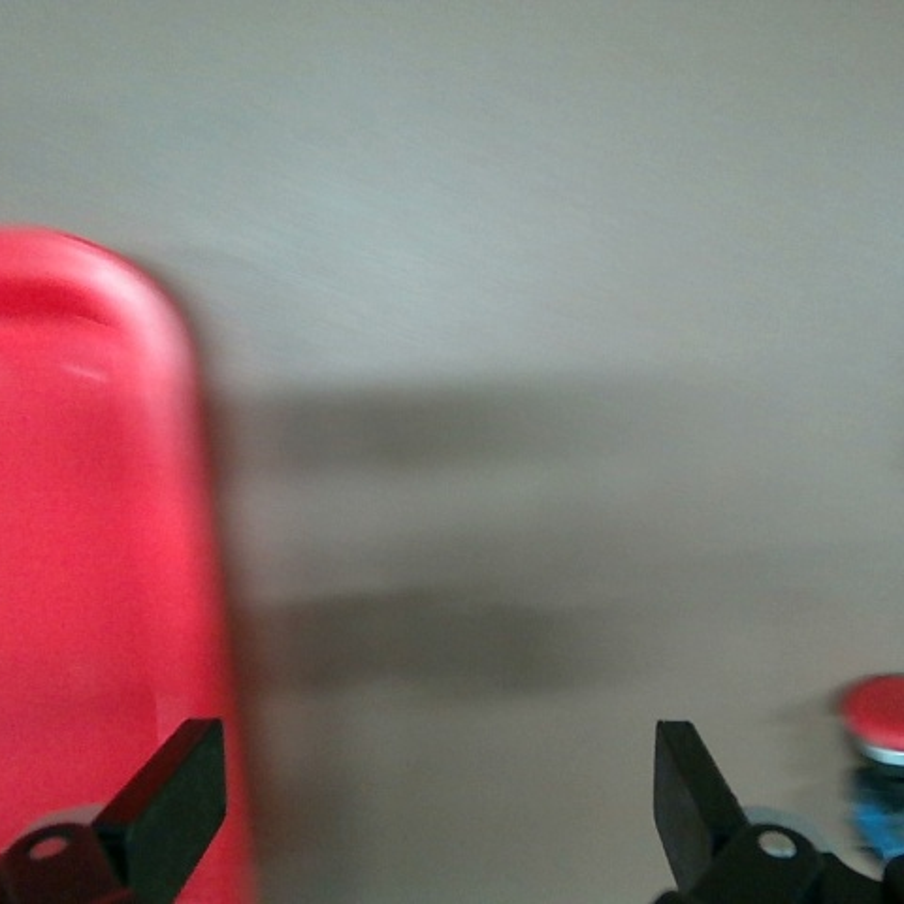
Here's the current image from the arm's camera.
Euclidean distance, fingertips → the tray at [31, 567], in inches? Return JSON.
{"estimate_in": 6.3}

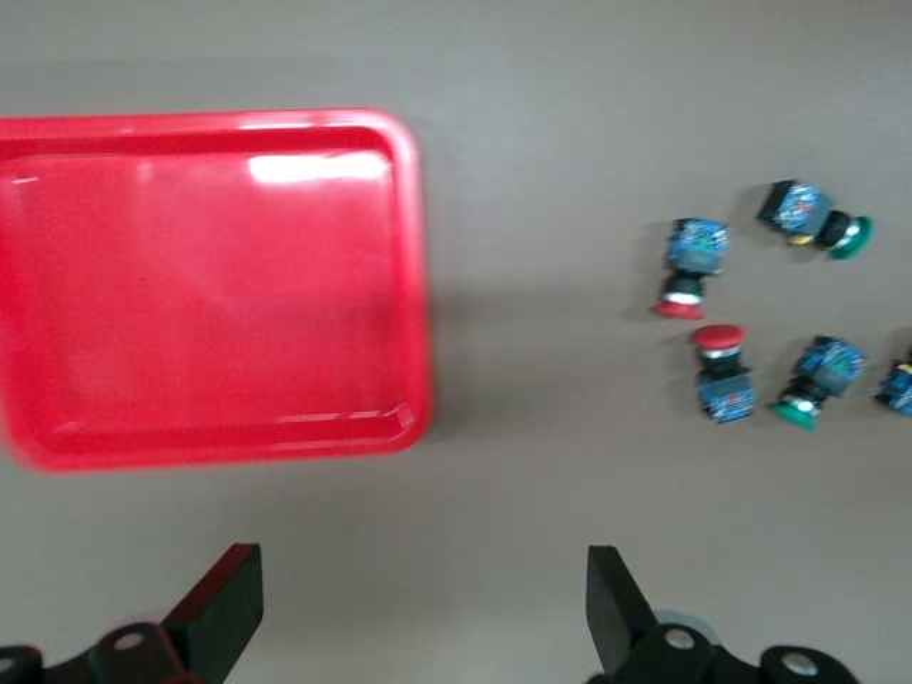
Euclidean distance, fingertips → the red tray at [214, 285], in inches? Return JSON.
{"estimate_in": 13.7}

